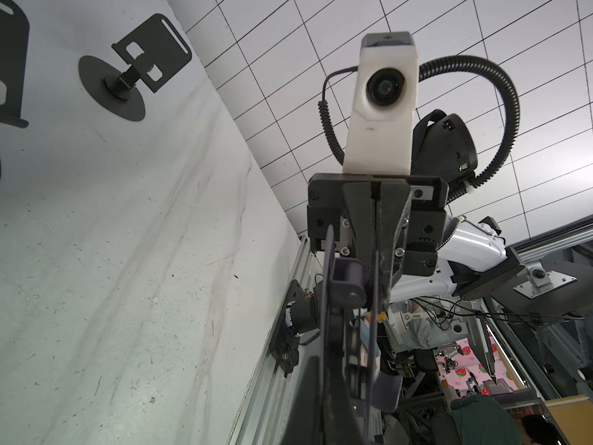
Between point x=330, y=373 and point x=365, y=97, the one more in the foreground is point x=330, y=373.
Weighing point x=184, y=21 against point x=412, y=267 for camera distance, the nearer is point x=412, y=267.
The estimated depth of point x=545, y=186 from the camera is 59.7 centimetres.
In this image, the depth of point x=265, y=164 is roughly 73.2 centimetres.
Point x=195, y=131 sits 50.3 centimetres from the camera.
